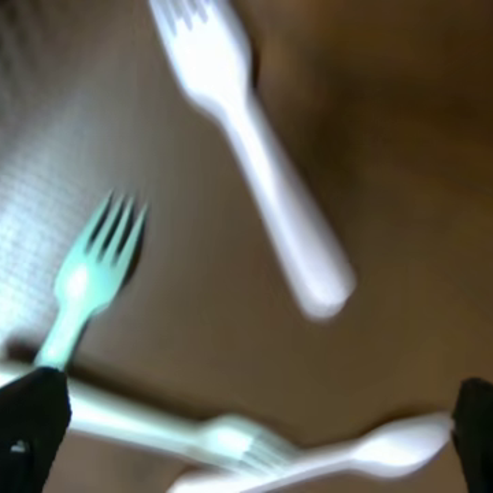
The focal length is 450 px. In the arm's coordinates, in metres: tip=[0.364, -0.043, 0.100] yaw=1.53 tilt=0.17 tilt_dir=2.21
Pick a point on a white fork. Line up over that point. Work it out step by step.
White fork: at (204, 41)
Spot straight below the gripper: (226, 242)
Gap right in the picture: about -0.007 m
Gap up in the picture: about 0.083 m
Picture right, in the arm's axes = (cos(yaw), sin(yaw)) = (cos(1.53), sin(1.53)) = (0.041, 0.999)
Picture up, in the arm's axes = (-sin(yaw), cos(yaw)) = (-0.999, 0.041)
Move = gap right * picture right + gap up * picture up = -0.007 * (0.041, 0.999) + 0.083 * (-0.999, 0.041) = (-0.083, -0.004) m
New position = tip + move = (0.364, -0.043) + (-0.083, -0.004) = (0.281, -0.047) m
Length of the move = sqrt((-0.083)^2 + (-0.004)^2) = 0.083 m
Already lined up (within 0.02 m)? 0.083 >= 0.02, so no
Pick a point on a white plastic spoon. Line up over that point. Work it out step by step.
White plastic spoon: at (393, 451)
Spot straight below the gripper: (226, 242)
Gap right in the picture: about 0.091 m
Gap up in the picture: about -0.124 m
Picture right, in the arm's axes = (cos(yaw), sin(yaw)) = (cos(1.53), sin(1.53)) = (0.041, 0.999)
Picture up, in the arm's axes = (-sin(yaw), cos(yaw)) = (-0.999, 0.041)
Move = gap right * picture right + gap up * picture up = 0.091 * (0.041, 0.999) + (-0.124) * (-0.999, 0.041) = (0.128, 0.086) m
New position = tip + move = (0.364, -0.043) + (0.128, 0.086) = (0.492, 0.043) m
Length of the move = sqrt(0.128^2 + 0.086^2) = 0.154 m
Already lined up (within 0.02 m)? 0.154 >= 0.02, so no
